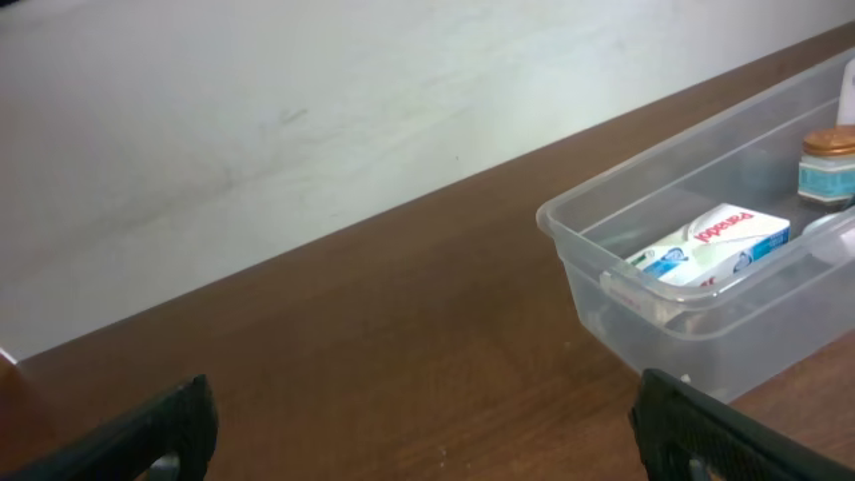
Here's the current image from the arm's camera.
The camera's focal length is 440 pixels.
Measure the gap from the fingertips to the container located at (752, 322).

8.0 in.

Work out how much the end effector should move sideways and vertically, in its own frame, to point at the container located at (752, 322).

Right by 6.4 in, then down by 2.3 in.

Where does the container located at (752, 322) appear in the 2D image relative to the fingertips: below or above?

Above.

